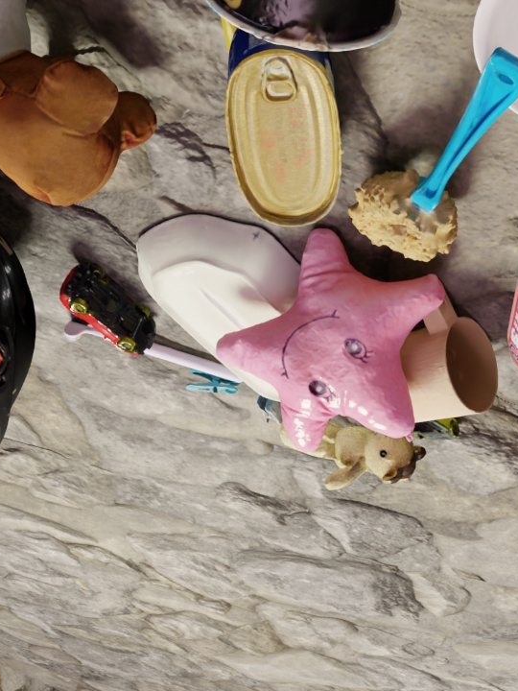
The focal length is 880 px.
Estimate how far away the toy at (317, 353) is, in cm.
72.5
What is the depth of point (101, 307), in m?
0.822
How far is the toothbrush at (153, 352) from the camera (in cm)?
90.9
